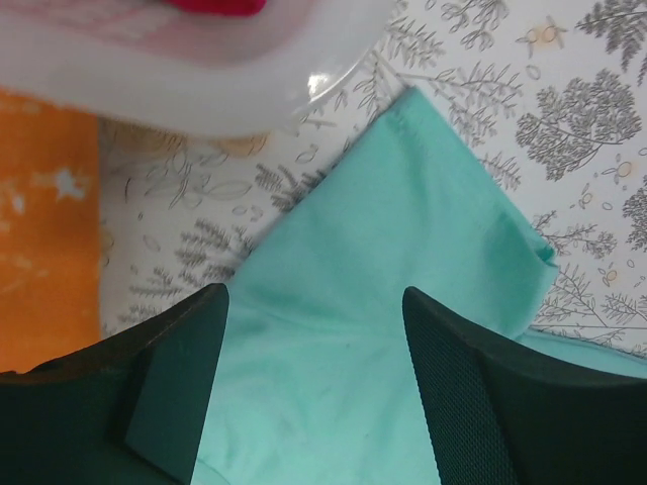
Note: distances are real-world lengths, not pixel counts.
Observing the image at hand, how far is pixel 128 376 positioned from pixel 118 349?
1.4 cm

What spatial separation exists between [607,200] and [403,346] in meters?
0.150

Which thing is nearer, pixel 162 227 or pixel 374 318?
pixel 162 227

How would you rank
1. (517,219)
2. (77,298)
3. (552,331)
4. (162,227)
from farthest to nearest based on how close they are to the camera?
(552,331) > (517,219) > (162,227) > (77,298)

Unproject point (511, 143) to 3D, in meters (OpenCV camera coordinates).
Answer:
(0.104, -0.054, 0.210)

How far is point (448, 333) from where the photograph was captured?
9.6 centimetres

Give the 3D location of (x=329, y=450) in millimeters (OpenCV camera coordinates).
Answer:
(9, 143, 276)

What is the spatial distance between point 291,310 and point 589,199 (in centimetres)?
18.7

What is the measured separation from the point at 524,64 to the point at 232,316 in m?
0.201

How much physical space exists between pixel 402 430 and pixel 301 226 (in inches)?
6.81

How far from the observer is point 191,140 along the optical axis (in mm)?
183

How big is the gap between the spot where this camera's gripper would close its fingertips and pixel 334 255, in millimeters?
70

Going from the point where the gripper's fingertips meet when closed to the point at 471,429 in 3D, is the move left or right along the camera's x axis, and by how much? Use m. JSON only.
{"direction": "right", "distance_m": 0.034}

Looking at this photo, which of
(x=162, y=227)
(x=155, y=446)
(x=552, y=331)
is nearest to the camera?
(x=155, y=446)

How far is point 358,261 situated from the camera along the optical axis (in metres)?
0.221

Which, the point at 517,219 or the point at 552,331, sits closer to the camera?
the point at 517,219

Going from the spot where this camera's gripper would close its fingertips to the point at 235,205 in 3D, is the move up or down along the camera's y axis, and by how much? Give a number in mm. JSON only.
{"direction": "up", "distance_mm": 38}

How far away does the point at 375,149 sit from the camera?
0.198 m

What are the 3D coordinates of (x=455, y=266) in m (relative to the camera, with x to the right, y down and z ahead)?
(0.082, 0.012, 0.233)

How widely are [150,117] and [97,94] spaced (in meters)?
0.011

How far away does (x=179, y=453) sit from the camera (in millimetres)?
100

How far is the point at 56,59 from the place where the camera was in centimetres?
7.6

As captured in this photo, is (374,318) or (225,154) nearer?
(225,154)

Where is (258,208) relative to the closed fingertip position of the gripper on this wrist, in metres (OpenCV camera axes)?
(-0.028, -0.037, 0.052)

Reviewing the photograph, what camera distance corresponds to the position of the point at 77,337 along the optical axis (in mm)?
183

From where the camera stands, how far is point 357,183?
20.3 cm

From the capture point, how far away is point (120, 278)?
0.666ft
